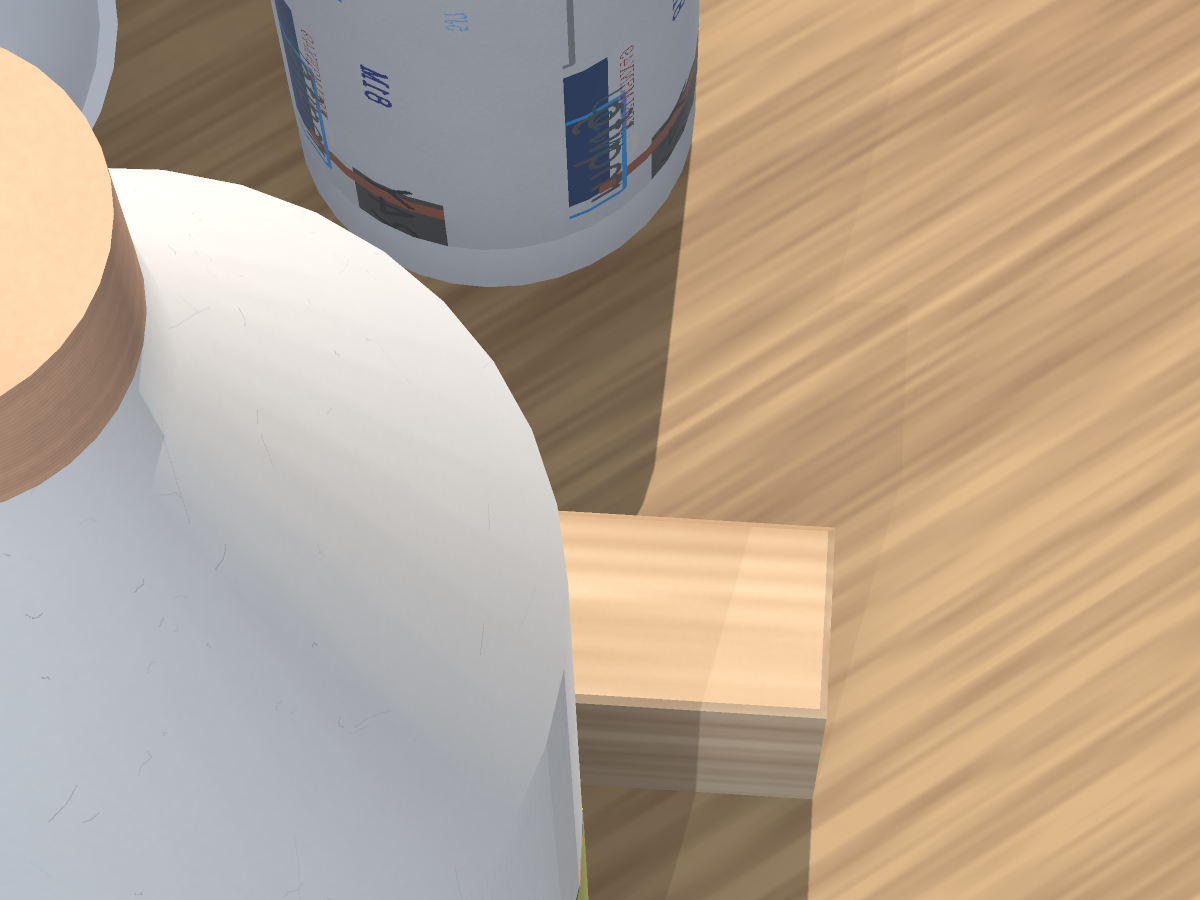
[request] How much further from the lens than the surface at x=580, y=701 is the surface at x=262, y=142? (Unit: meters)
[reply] Close to 0.085 metres.
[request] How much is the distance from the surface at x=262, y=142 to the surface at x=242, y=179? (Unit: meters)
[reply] Approximately 0.008 metres.
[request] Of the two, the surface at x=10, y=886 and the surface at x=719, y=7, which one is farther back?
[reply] Looks like the surface at x=719, y=7.
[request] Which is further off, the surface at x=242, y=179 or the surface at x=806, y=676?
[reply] It would be the surface at x=242, y=179.
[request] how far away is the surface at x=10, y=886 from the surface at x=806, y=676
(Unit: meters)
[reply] It's about 0.239 metres.
